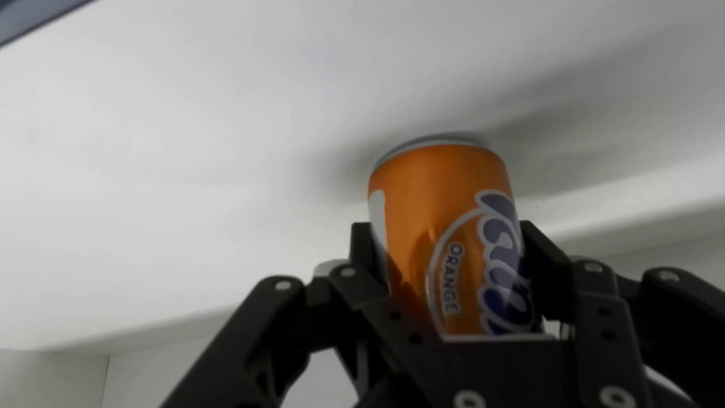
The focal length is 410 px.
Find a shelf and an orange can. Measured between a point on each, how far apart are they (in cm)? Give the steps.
Shelf: at (170, 158), depth: about 14.5 cm
Orange can: at (447, 232), depth: about 13.3 cm
Difference in the image plane: about 9.8 cm
Depth difference = 14.5 - 13.3 = 1.2 cm
Straight-line distance = sqrt(difference in the image plane^2 + depth difference^2) = sqrt(9.8^2 + 1.2^2) = 9.9 cm
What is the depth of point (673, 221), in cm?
25.8
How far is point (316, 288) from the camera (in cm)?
12.1
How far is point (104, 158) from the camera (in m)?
0.140
